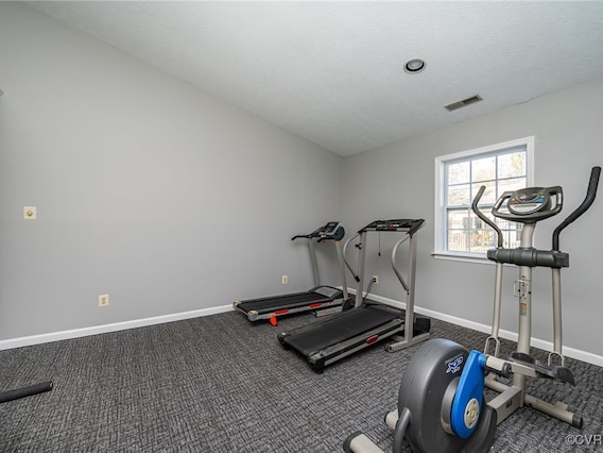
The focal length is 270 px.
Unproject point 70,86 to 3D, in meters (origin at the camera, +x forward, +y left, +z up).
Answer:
(2.77, 2.43, 1.46)

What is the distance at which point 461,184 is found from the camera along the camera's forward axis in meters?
3.47

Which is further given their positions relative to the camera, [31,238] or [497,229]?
[31,238]

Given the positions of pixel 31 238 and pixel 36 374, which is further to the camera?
pixel 31 238

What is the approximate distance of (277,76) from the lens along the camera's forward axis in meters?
3.05

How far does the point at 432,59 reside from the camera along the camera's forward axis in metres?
2.46

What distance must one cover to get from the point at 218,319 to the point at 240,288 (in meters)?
0.56

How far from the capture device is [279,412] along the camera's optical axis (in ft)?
5.76

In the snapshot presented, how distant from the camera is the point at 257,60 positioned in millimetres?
2864

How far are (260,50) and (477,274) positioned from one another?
11.1 feet

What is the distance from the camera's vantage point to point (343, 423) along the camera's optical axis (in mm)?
1671

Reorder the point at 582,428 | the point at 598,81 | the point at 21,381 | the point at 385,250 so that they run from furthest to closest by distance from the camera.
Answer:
the point at 385,250
the point at 598,81
the point at 21,381
the point at 582,428

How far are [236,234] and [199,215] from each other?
57cm

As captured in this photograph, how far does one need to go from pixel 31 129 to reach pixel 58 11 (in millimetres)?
1200

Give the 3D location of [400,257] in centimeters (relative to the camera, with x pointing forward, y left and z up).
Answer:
(397, -142, -45)

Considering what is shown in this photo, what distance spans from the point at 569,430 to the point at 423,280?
213 centimetres

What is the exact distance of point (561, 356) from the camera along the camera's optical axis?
170cm

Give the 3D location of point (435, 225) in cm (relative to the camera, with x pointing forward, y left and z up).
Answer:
(360, -174, 1)

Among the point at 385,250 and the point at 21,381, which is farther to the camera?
the point at 385,250

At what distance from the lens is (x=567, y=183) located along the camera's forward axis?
260 cm

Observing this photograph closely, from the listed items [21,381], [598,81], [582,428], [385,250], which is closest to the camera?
[582,428]

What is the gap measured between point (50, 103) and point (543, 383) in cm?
508

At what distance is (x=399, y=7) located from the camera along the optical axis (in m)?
2.07
